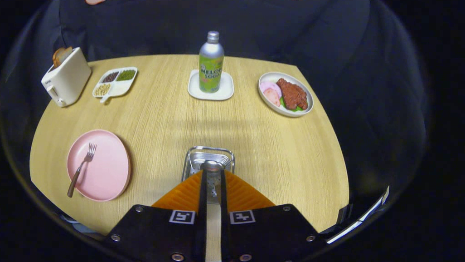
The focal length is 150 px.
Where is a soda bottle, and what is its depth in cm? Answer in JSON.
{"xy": [211, 63], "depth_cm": 33.4}
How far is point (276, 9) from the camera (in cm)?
41.3
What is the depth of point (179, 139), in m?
0.335
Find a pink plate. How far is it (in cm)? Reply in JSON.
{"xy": [107, 172], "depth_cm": 24.8}
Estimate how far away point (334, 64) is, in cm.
55.6
